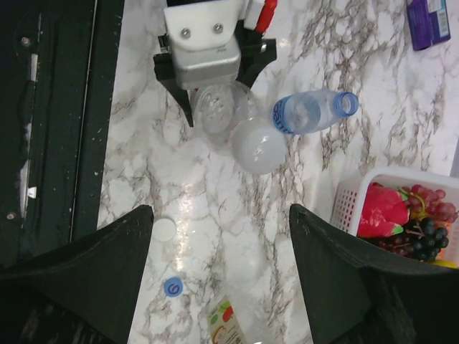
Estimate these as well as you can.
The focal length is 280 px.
Q: After spinning the image a full circle, would the white fruit basket at <351, 193> lie right or left of centre?
A: right
Q: Is it wrong to say that the blue cap at <174, 284> sits left of the plain bottle at <305, 112> from the camera's point of view?
A: no
Q: A vertical partition drawn in the image halfway between the blue cap at <174, 284> and the white cap at <259, 148> splits the picture in two. Which part holds the white cap at <259, 148>: right or left?
A: right
Q: If your backpack had only a little room left, which would be easier to squeeze in: the plain bottle at <305, 112> or the blue cap at <174, 284>?
A: the blue cap
